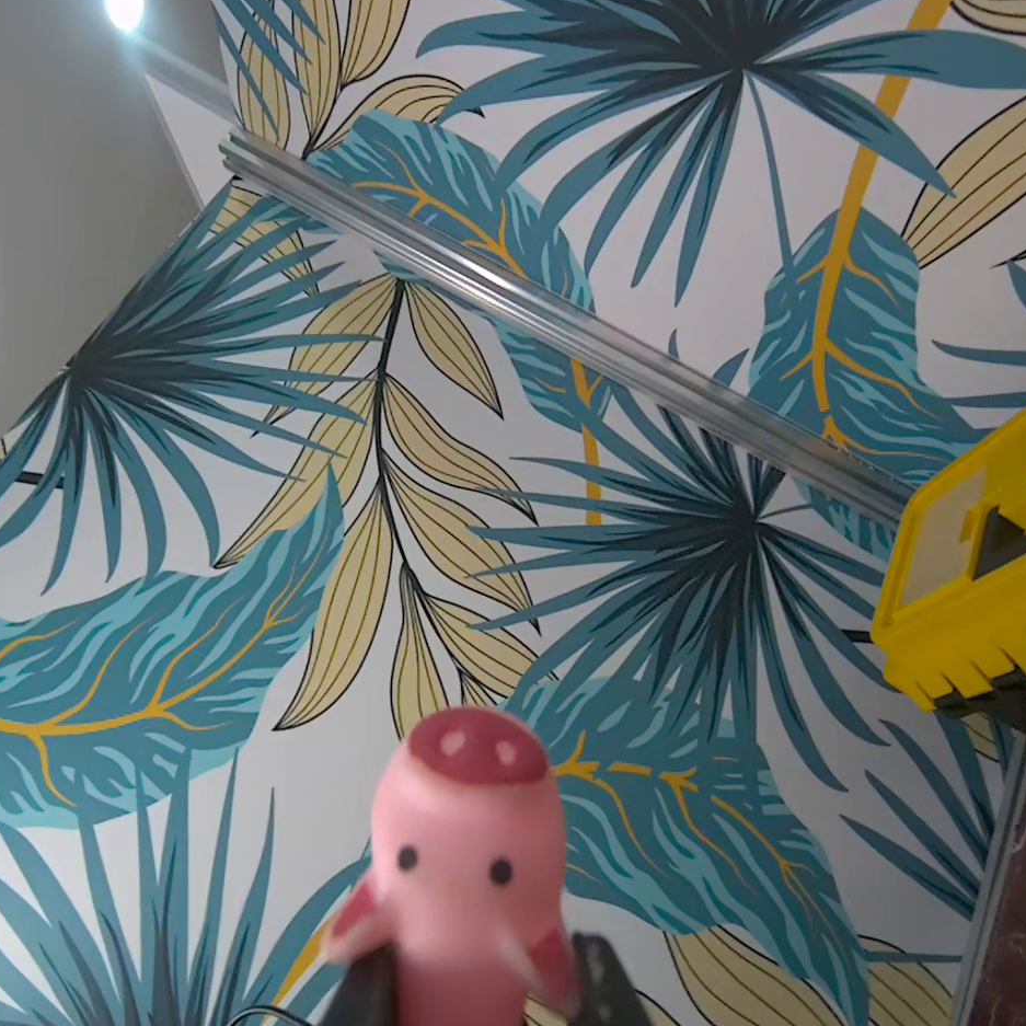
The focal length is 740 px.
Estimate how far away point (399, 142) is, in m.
0.723
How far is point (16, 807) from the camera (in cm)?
61.5
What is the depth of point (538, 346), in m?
0.798
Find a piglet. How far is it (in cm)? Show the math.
Pixel: (456, 897)
Edge pixels: (324, 939), (563, 923)
Span in the image = √((563 − 324)² + (939 − 923)²) = 240 px
Actual span ≈ 2.9 cm
Depth = focal length × actual span / span in the image = 740 × 2.9 / 240 = 8.9 cm
